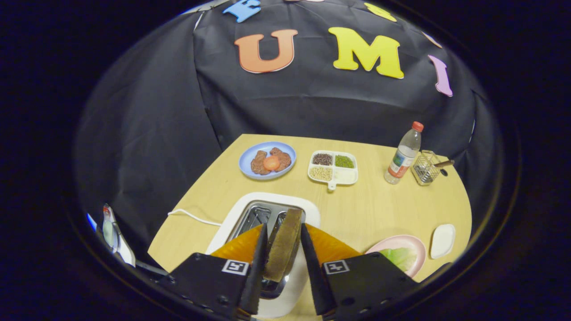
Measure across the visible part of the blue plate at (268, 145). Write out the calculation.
Actual size ≈ 20.4 cm
Edges: (239, 166), (295, 155)
Size in pixels = √((295 − 239)² + (166 − 155)²) = 57 px
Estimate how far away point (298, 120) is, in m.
0.706
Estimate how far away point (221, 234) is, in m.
0.128
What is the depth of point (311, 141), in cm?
62.4
